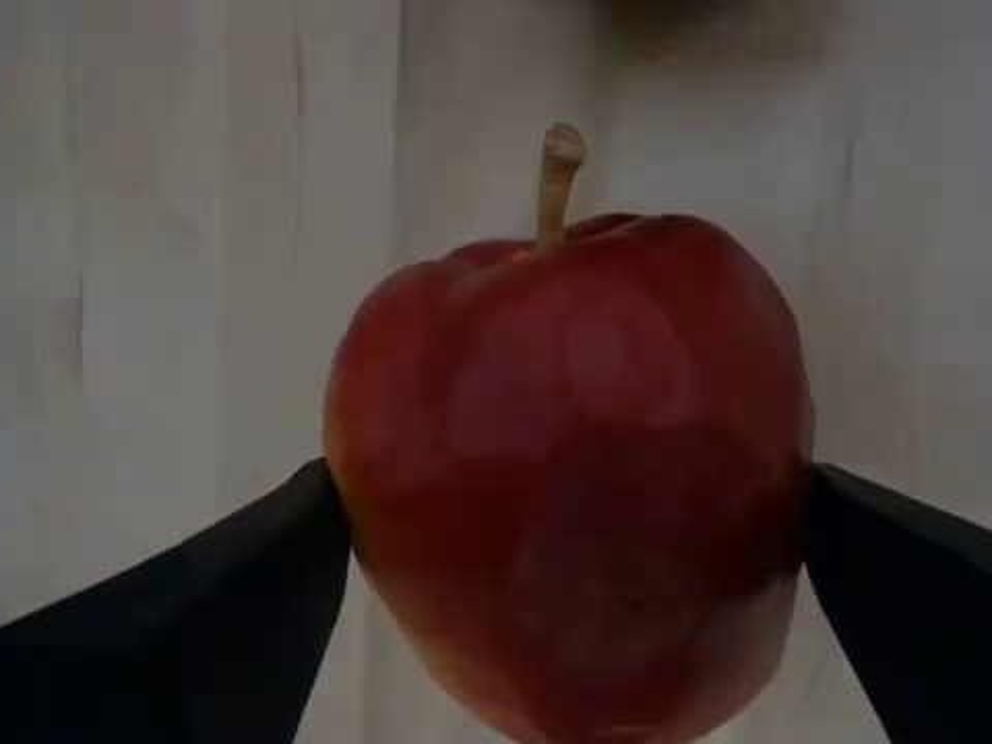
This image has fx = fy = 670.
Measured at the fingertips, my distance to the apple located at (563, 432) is 3 centimetres.
